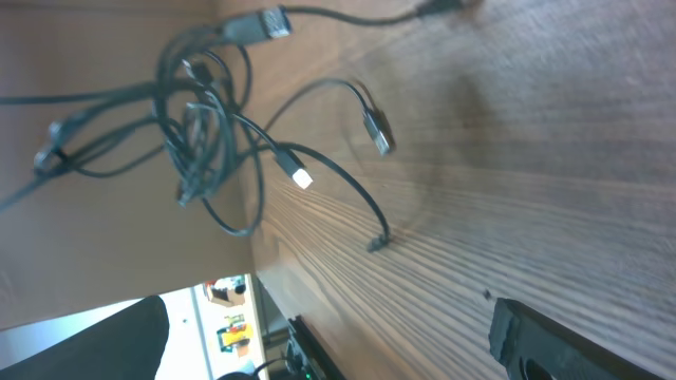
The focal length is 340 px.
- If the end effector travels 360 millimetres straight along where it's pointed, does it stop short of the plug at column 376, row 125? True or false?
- False.
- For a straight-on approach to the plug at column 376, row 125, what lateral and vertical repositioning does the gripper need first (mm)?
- Right by 29 millimetres and up by 11 millimetres.
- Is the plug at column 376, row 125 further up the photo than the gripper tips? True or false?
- True.
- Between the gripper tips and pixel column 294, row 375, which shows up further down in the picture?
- Pixel column 294, row 375.
